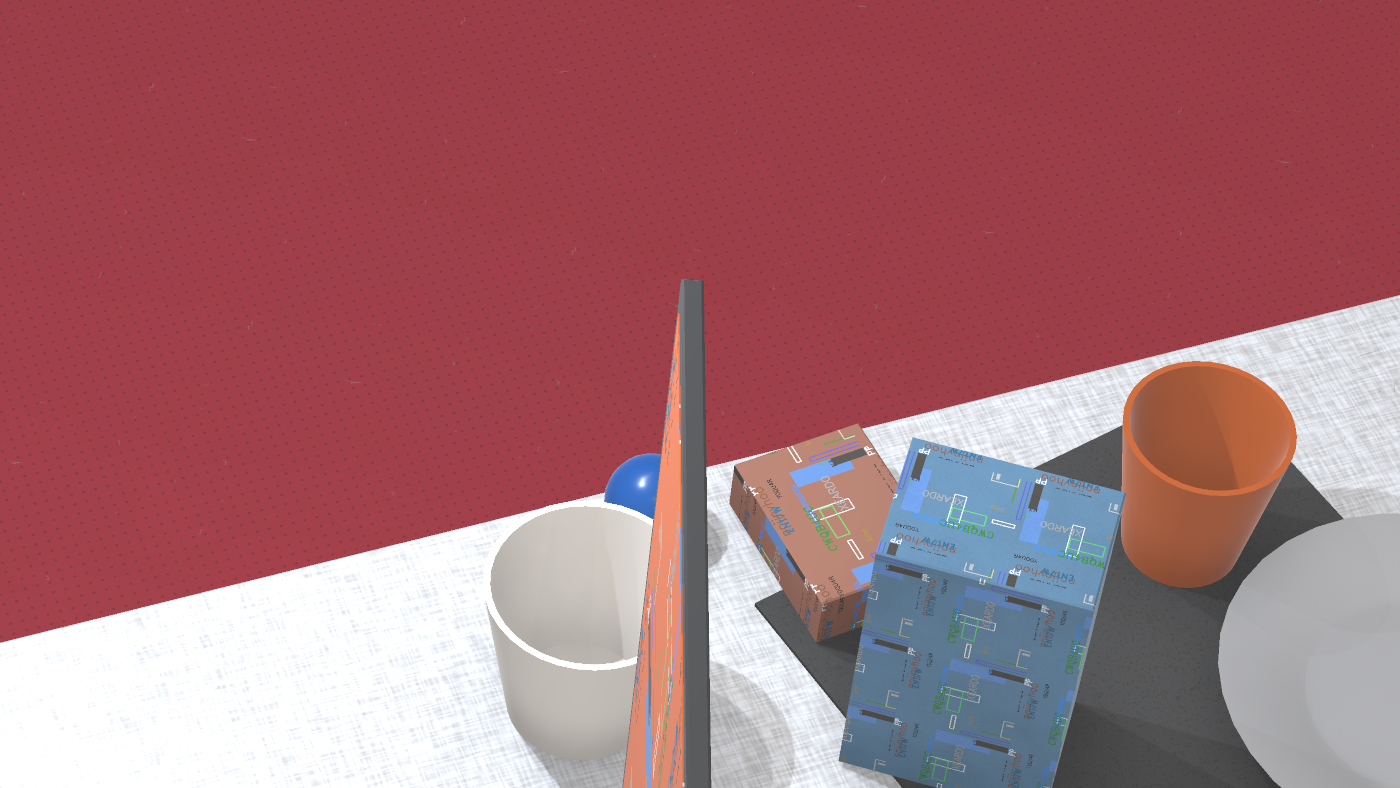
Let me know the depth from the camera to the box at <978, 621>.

Approximately 1.81 m.

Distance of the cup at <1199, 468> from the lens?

Approximately 2.01 m.

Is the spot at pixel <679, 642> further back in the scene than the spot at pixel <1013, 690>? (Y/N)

N.

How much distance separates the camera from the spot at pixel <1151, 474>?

Approximately 1.93 m.

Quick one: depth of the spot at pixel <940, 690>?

Approximately 1.85 m.

